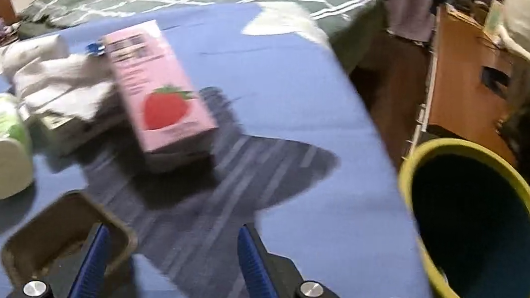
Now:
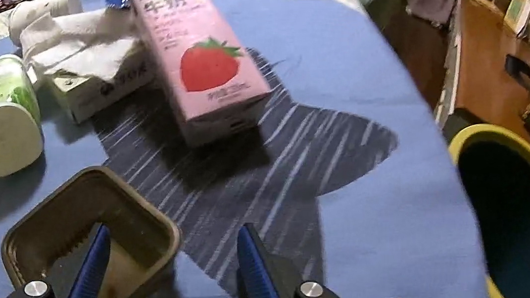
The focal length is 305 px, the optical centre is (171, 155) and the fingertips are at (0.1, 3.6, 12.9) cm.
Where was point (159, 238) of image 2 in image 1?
[120, 248]
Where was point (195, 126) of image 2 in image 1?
[156, 157]
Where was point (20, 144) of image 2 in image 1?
[16, 171]
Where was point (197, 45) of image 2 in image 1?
[157, 90]
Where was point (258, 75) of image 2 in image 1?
[205, 113]
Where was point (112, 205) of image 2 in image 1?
[89, 220]
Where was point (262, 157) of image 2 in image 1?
[212, 181]
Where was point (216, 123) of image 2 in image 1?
[174, 154]
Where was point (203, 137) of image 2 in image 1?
[164, 165]
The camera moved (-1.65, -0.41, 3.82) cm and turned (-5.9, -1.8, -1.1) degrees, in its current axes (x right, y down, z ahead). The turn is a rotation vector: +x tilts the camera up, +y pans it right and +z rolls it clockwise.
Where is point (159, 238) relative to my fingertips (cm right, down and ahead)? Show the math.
Match in image 1: (120, 248)
Lens distortion: small
Corrected for the turn = (120, 248) rotated by (5.9, 1.8, 1.1) degrees = (130, 213)
Shift in x = 130 - 159 = -29 px
Pixels from centre = 130 - 171 = -41 px
Depth = (focal length * move right - pixels from centre * move ahead) / shift = (305 * (-1.65) - (-41) * 3.82) / (-29) = (-503.25 - (-156.62)) / (-29) = -346.63 / (-29) = 12.0 cm
Right of the camera = (x - centre x) * depth / focal length = (159 - 171) * 12.0 / 305 = -0.5 cm
Down from the camera = (y - centre y) * depth / focal length = (238 - 155) * 12.0 / 305 = 3.3 cm
From the fingertips = (right, down, depth) - fingertips = (-0.5, 3.3, 12.0) - (0.1, 3.6, 12.9) = (-0.6, -0.3, -0.9) cm
Between the fingers? yes
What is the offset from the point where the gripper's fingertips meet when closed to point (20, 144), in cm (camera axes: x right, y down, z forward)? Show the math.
Match in image 1: (16, 171)
Lens distortion: too large to triangulate
Depth: about 17.5 cm
Right of the camera: about -9.6 cm
Down from the camera: about -0.7 cm
From the fingertips = (right, down, depth) - fingertips = (-9.6, -0.7, 17.5) - (0.1, 3.6, 12.9) = (-9.7, -4.3, 4.6) cm
Between the fingers? no
